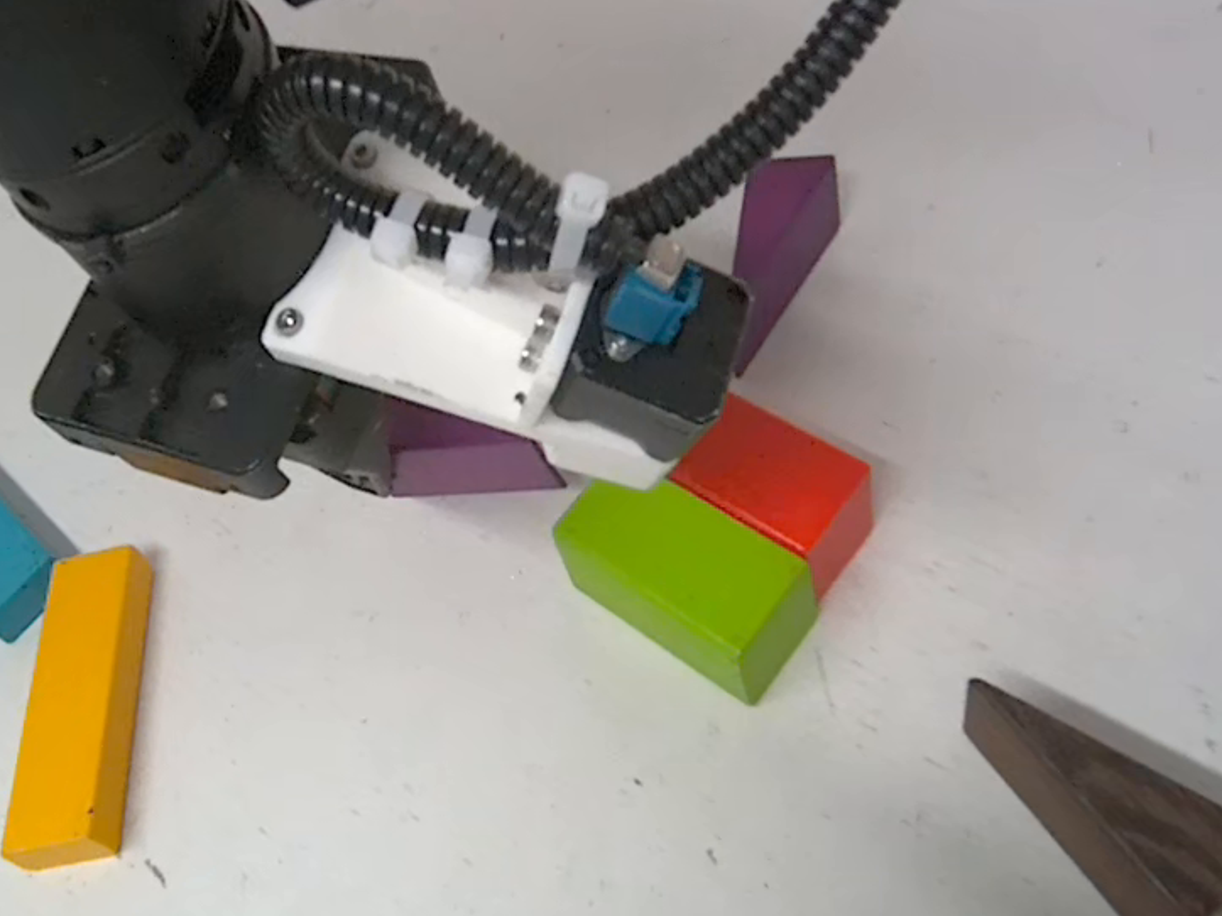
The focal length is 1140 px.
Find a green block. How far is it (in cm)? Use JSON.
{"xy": [676, 568], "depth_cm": 28.8}
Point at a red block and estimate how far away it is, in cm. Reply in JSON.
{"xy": [756, 468], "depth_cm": 29.5}
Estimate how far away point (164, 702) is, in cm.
34.7
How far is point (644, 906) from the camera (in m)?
0.27
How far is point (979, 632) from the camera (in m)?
0.28
